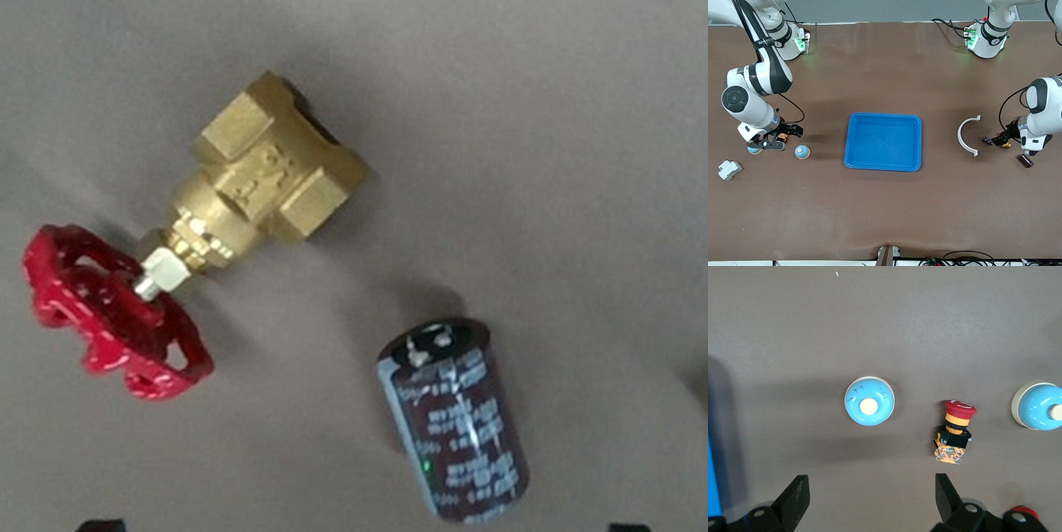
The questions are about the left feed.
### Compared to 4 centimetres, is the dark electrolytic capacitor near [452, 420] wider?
no

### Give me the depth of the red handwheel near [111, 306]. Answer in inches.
7.3 inches

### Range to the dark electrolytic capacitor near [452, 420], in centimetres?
20.3 centimetres

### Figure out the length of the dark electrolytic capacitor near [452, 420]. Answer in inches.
2.1 inches

